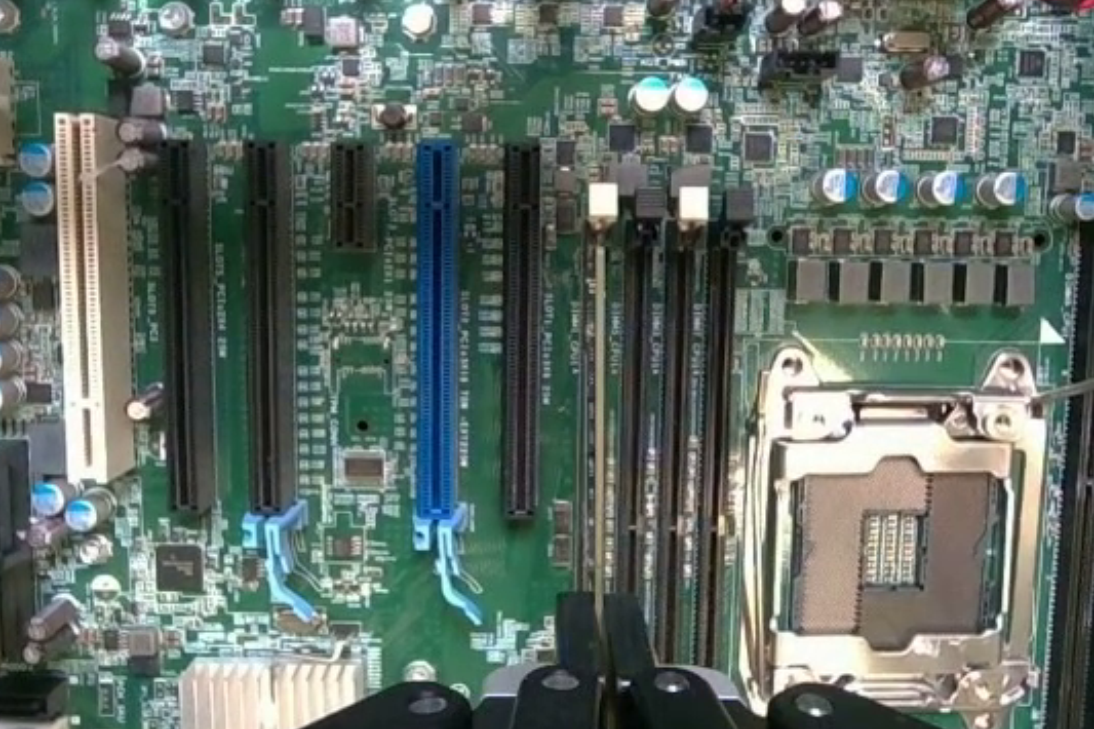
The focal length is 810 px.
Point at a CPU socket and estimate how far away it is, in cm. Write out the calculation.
Pixel: (893, 500)
Edge pixels: (746, 534), (1041, 547)
Size in the image = sqrt((1041 - 746)^2 + (547 - 534)^2) = 295 px
True size: about 7.8 cm
Depth = focal length * true size / size in the image = 810 * 7.8 / 295 = 21.4 cm
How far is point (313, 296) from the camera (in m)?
0.203
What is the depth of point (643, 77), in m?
0.199
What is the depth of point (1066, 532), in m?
0.210
